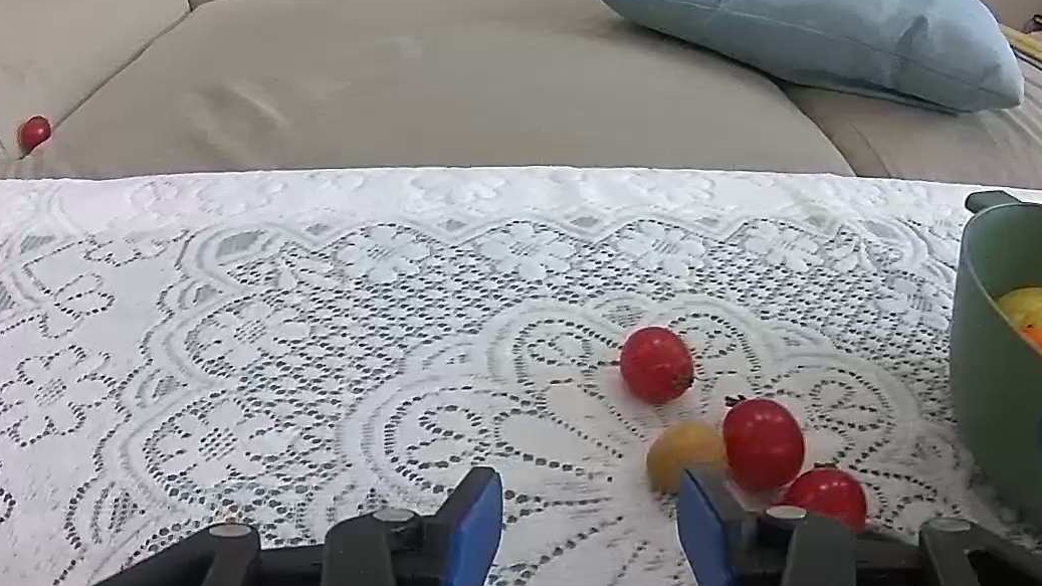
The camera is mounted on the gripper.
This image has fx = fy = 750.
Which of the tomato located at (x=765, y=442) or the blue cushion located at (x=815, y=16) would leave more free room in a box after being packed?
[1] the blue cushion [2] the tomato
2
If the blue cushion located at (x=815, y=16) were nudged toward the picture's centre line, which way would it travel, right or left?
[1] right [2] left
2
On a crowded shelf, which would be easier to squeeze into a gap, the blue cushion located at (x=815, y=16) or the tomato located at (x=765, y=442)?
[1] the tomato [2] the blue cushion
1
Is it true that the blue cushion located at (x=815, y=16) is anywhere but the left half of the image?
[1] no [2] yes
2
